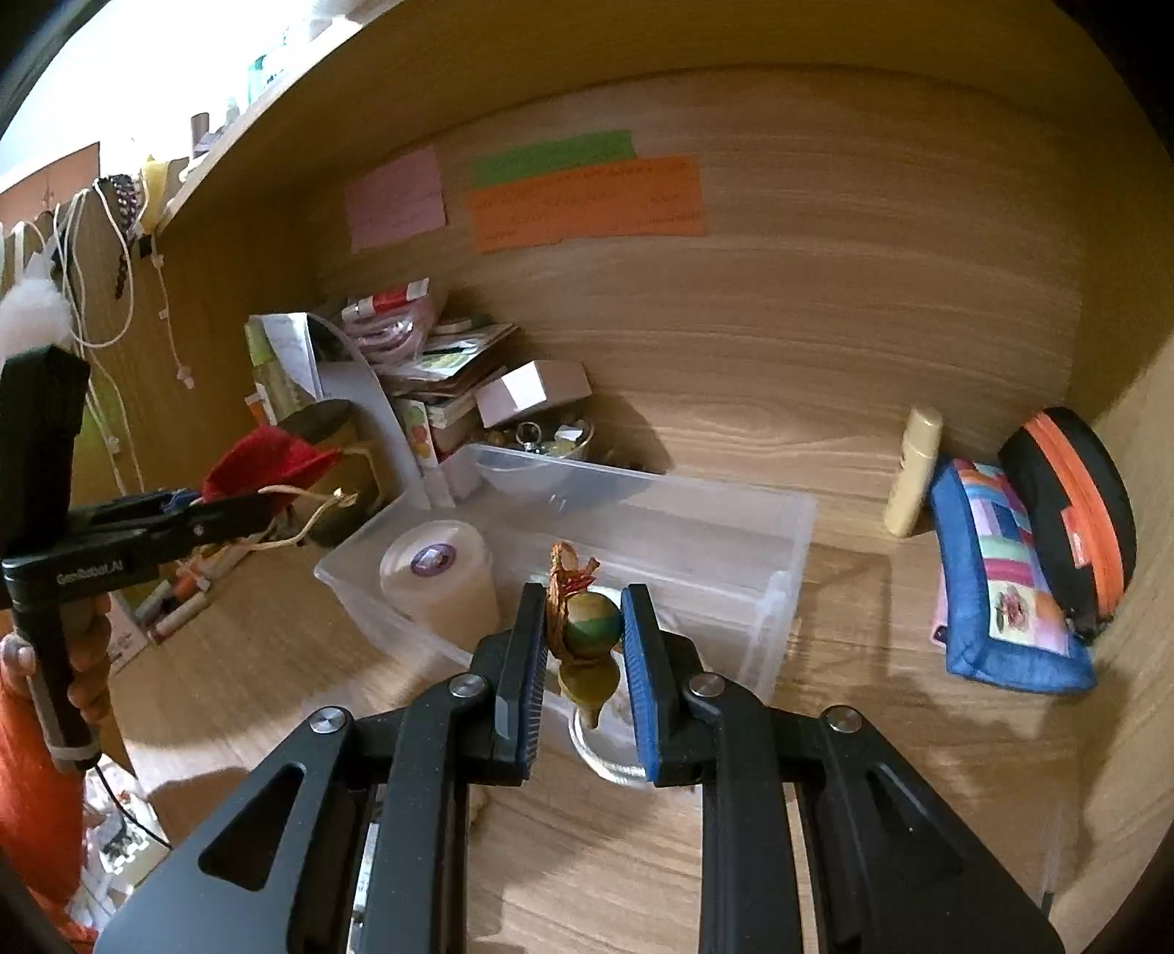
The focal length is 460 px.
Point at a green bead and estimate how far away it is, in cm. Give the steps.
Location: (593, 617)
Opposite edges: (592, 592), (592, 658)
Span in the image = 658 − 592 = 66 px
Actual span ≈ 1.7 cm
Distance = focal length × actual span ÷ span in the image = 460 × 1.7 ÷ 66 = 11.8 cm
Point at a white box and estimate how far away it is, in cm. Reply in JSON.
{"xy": [540, 385], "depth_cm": 34.1}
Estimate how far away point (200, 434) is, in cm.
36.1
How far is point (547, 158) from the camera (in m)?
0.296
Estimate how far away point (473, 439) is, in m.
0.393
